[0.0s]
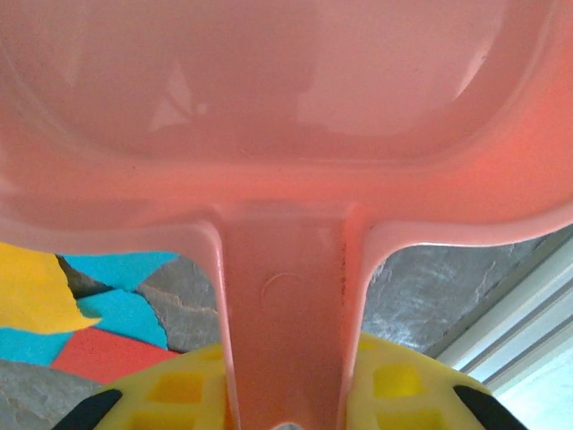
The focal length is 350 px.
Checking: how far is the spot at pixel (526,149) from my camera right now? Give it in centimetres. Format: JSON {"value_cm": 7.4}
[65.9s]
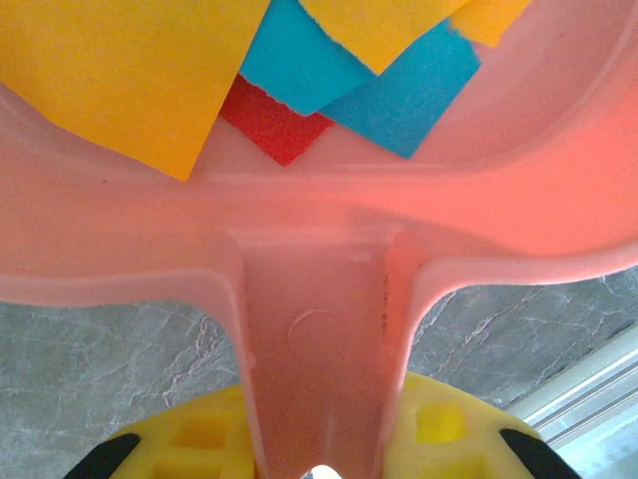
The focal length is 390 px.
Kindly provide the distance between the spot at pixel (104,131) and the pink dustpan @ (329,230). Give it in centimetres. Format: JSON {"value_cm": 4.2}
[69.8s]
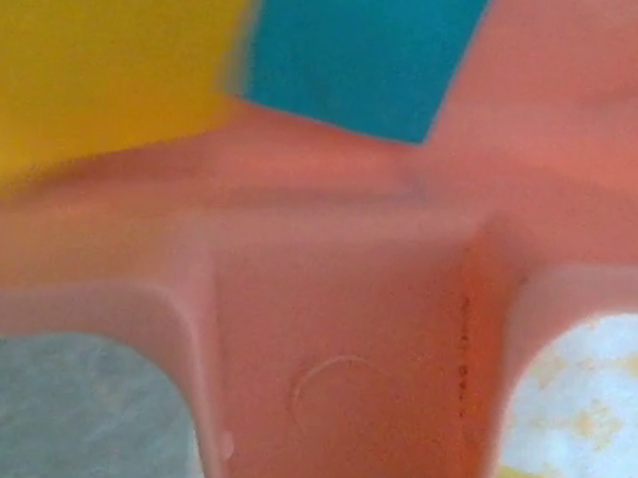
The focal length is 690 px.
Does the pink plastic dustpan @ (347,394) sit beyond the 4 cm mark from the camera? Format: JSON {"value": true}
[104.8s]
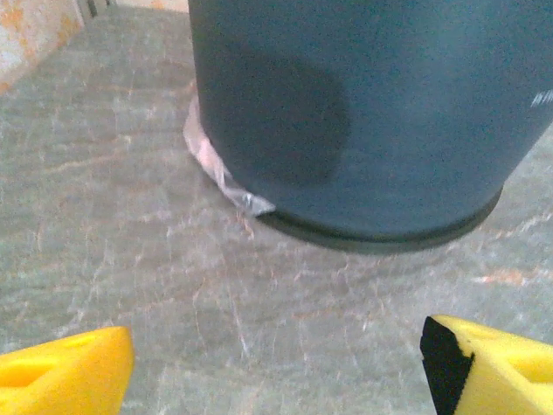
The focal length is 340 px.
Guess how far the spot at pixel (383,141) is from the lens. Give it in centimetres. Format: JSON {"value_cm": 14.5}
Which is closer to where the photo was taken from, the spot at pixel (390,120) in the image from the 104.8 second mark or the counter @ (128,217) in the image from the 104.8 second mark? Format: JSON {"value": "spot at pixel (390,120) in the image from the 104.8 second mark"}
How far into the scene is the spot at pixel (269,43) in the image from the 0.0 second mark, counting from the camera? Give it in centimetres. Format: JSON {"value_cm": 7.9}
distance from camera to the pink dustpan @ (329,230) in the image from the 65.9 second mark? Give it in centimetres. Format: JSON {"value_cm": 6.2}
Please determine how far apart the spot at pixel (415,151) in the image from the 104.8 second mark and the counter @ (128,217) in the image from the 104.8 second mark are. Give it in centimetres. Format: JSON {"value_cm": 16.2}
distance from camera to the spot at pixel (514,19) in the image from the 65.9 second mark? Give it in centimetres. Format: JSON {"value_cm": 6.7}
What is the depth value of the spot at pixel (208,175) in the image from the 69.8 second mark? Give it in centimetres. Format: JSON {"value_cm": 7.3}
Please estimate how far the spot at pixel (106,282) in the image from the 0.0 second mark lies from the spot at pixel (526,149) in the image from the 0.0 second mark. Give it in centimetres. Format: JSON {"value_cm": 14.3}
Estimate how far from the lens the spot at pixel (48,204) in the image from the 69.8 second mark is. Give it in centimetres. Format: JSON {"value_cm": 6.8}
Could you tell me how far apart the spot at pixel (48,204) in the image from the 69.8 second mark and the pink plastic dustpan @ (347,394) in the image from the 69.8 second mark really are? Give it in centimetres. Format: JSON {"value_cm": 3.4}
